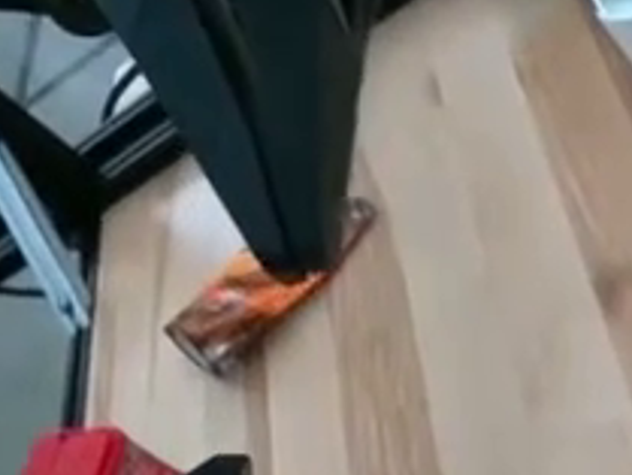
The distance from the camera to the spot at pixel column 222, row 364 is 0.531 m.
In the depth comparison of the spot at pixel column 470, row 80 and the spot at pixel column 594, row 400, the closer one is the spot at pixel column 594, row 400.
The distance separating the spot at pixel column 222, row 134 and the spot at pixel column 140, row 1 is roughly 0.021 m.
Checking the spot at pixel column 10, row 461 against the spot at pixel column 222, row 134, the one with less depth is the spot at pixel column 222, row 134.
The z-distance from the camera to the spot at pixel column 140, row 1 is 0.133 m.
From the viewpoint of this photo, the spot at pixel column 46, row 470 is 0.449 m away.
